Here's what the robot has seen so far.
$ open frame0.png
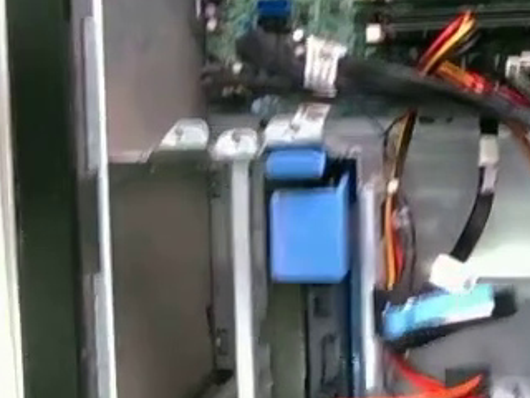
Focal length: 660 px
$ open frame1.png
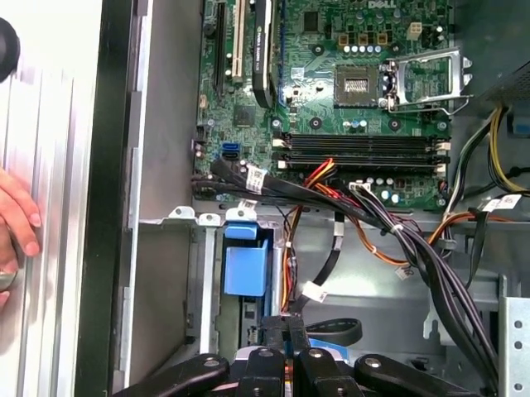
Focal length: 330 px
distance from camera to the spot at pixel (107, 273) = 17cm
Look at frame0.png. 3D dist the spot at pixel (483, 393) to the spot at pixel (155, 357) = 14cm
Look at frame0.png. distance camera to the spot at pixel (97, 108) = 20cm
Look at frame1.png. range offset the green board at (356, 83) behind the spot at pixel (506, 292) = 10cm
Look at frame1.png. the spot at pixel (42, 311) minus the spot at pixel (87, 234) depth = 19cm
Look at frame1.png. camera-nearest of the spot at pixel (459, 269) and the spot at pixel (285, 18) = the spot at pixel (459, 269)
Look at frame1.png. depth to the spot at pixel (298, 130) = 32cm
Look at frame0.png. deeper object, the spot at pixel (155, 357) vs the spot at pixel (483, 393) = the spot at pixel (155, 357)
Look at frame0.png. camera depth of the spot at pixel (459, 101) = 26cm
